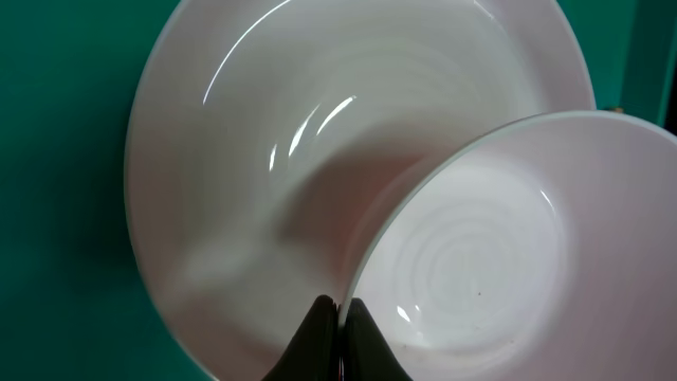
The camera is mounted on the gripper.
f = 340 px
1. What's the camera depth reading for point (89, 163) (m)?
0.108 m.
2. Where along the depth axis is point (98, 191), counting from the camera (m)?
0.109 m.
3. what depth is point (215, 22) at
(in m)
0.108 m.
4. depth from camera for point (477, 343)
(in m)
0.131 m.
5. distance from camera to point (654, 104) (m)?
0.176 m.
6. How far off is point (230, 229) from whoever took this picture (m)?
0.115 m.
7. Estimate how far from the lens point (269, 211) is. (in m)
0.119 m.
